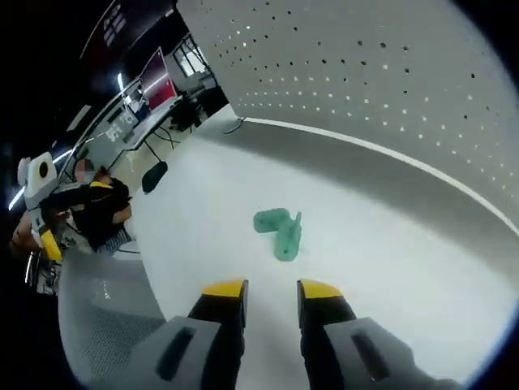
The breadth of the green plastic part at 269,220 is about 2.5 cm.
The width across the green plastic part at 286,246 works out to 2.6 cm.
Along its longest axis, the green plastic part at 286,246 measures 4.5 cm.
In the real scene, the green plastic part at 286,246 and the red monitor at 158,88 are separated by 77.4 cm, point to point.
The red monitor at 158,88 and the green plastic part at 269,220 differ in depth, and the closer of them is the green plastic part.
